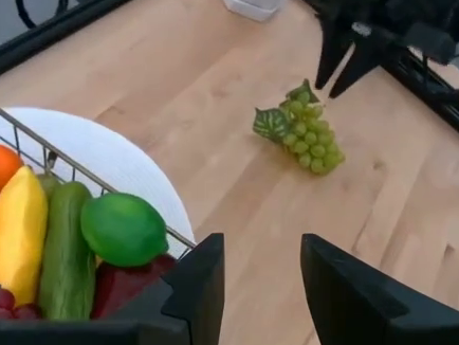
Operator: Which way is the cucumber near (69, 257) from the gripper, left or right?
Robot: That's left.
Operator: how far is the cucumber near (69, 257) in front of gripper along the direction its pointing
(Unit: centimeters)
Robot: Still 12.1 cm.
